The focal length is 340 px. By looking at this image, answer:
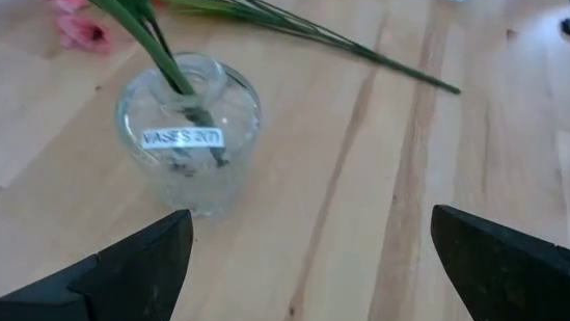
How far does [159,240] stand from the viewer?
83 millimetres

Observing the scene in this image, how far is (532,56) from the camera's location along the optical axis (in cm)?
37.4

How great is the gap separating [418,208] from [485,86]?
17.0 centimetres

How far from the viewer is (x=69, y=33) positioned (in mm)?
263

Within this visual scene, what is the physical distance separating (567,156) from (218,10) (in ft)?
1.12

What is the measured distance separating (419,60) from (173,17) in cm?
24.0

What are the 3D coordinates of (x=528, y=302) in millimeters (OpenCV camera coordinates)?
(51, 30, 71)

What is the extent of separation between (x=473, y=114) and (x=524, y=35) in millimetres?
170

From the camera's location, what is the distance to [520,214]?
0.859 feet

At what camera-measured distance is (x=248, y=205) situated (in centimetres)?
22.5

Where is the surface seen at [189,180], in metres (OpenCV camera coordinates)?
(-0.047, 0.010, 0.165)

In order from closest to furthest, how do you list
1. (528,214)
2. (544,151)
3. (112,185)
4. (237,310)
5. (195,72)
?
(195,72) < (237,310) < (112,185) < (528,214) < (544,151)

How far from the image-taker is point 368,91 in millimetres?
300

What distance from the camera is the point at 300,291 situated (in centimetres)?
20.3

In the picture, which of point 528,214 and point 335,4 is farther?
point 335,4

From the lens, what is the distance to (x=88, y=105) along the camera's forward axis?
0.24m

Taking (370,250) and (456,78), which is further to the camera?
(456,78)

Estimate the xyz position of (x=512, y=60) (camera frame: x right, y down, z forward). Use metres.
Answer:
(0.244, -0.107, 0.362)

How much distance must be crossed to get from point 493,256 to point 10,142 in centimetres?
27.0

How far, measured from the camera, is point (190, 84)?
0.468 ft

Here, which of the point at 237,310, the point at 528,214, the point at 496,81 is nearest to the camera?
the point at 237,310

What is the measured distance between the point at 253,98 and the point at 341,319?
138 mm

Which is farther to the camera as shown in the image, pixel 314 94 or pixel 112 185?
pixel 314 94
